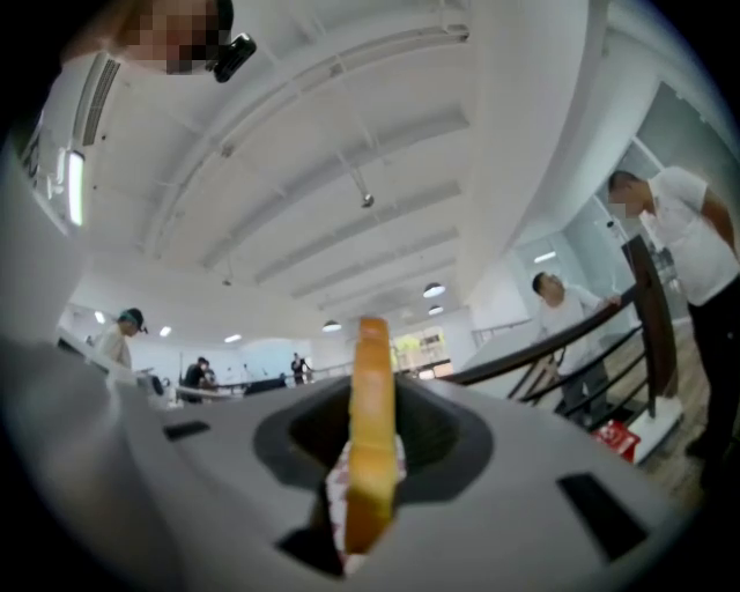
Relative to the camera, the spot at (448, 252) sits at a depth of 5.19 m.
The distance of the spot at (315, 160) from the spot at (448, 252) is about 4.53 m.
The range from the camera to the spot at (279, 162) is 1.90 m.
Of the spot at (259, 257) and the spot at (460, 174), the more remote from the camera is the spot at (259, 257).
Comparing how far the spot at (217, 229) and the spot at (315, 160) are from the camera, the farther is the spot at (217, 229).
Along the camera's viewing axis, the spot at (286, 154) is 1.83 m out.
